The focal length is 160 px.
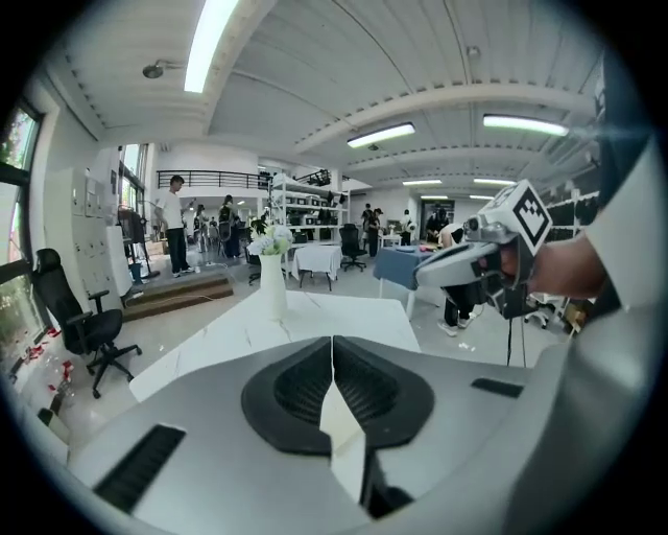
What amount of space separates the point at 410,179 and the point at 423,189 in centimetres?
74.7

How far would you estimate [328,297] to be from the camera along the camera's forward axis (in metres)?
0.728

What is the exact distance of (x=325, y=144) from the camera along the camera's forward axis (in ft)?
10.064

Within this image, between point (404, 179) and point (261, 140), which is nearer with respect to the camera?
point (261, 140)

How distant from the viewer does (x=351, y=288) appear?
8.847 feet

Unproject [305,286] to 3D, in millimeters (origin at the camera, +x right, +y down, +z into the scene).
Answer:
(-453, 425, 2715)

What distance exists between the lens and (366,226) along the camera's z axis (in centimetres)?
470.7

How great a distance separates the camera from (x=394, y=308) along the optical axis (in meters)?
0.620

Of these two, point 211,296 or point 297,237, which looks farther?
point 297,237

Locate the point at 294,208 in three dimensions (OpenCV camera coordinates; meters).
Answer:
(-0.770, -1.154, 3.199)

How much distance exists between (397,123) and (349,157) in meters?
1.936

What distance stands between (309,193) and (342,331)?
3.724 metres

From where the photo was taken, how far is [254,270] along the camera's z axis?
3.174 m

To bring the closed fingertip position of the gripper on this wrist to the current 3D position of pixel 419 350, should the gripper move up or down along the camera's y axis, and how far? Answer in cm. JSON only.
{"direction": "down", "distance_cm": 20.1}

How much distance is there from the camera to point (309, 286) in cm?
272.0

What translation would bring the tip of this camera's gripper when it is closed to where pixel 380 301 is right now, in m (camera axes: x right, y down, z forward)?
(0.216, 0.123, 0.575)

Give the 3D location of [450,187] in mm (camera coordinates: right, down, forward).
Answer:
(4370, -2754, 4623)

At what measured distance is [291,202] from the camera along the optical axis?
3.100 metres

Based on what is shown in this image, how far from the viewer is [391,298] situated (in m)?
2.294

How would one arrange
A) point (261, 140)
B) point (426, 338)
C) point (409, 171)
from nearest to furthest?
point (426, 338)
point (261, 140)
point (409, 171)

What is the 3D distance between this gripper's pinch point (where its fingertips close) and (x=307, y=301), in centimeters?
59.7

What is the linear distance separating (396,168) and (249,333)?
5352mm

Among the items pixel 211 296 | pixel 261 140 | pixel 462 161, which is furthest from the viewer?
pixel 462 161

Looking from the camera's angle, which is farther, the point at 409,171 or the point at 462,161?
the point at 409,171

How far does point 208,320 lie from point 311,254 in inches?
67.99

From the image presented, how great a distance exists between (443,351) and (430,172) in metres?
5.333

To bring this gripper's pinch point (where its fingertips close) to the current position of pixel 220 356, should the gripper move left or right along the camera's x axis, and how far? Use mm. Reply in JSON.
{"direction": "left", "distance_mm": 312}
